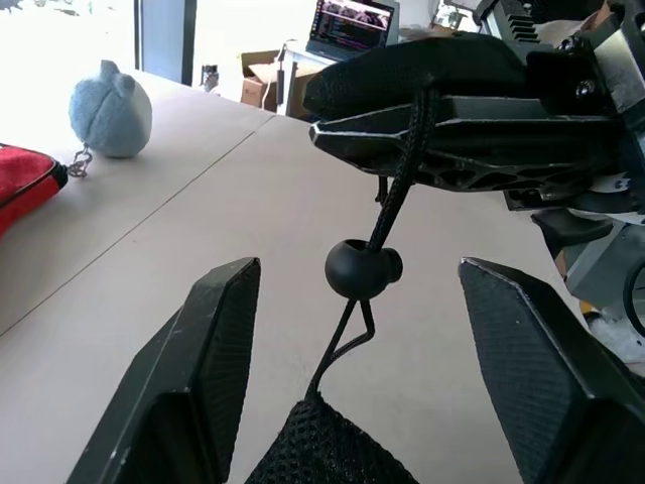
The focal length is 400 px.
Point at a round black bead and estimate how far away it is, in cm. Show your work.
Location: (361, 269)
Opposite edges: (354, 299), (369, 248)
Apparent size = sqrt((369 - 354)**2 + (299 - 248)**2) = 53 px
Actual size ~ 1.4 cm
Depth = focal length * actual size / apparent size = 400 * 1.4 / 53 = 10.6 cm
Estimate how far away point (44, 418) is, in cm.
18.6
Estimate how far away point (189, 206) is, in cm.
36.7
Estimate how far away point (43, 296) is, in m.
0.248
